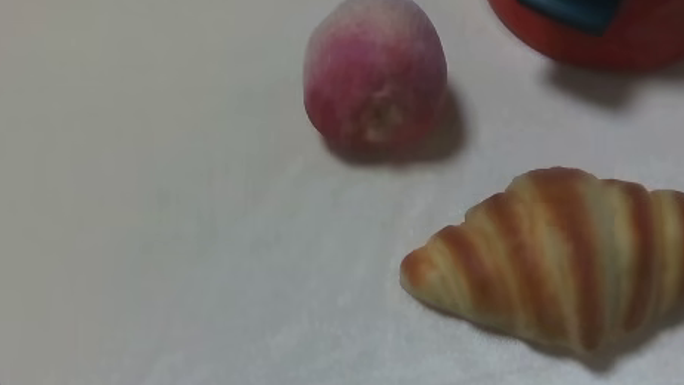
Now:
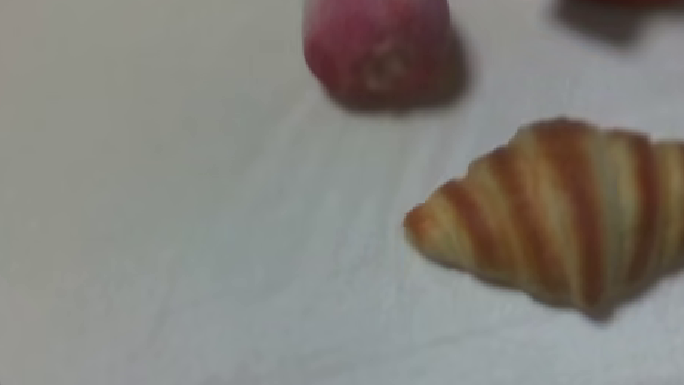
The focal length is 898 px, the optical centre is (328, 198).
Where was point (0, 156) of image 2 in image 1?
[0, 197]
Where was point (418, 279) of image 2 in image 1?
[414, 325]
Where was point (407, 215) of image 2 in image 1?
[404, 259]
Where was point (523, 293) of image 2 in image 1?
[521, 342]
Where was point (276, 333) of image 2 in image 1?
[268, 376]
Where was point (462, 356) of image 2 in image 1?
out of view
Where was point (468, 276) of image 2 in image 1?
[465, 323]
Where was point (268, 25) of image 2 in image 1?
[270, 82]
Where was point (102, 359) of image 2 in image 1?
out of view
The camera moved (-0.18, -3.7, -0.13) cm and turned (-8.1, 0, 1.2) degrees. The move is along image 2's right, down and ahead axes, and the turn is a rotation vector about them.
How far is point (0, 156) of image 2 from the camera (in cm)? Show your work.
In image 1: (0, 197)
Lens distortion: small
With the camera's turn undone = (0, 197) rotated by (8.1, 0, -1.2) degrees = (-4, 76)
Disparity in y = 76 - 156 = -80 px
Pixels from centre = 76 - 198 = -122 px
Depth = (focal length * move down - pixels from centre * move ahead) / disparity = (898 * (-3.7) - (-122) * (-0.13)) / (-80) = (-3322.6 - 15.86) / (-80) = -3338.46 / (-80) = 41.7 cm
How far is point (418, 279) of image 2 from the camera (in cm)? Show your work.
In image 1: (414, 325)
Lens distortion: small
With the camera's turn undone = (414, 325) rotated by (8.1, 0, -1.2) degrees = (414, 195)
Disparity in y = 195 - 279 = -84 px
Pixels from centre = 195 - 198 = -3 px
Depth = (focal length * move down - pixels from centre * move ahead) / disparity = (898 * (-3.7) - (-3) * (-0.13)) / (-84) = (-3322.6 - 0.39) / (-84) = -3322.99 / (-84) = 39.6 cm
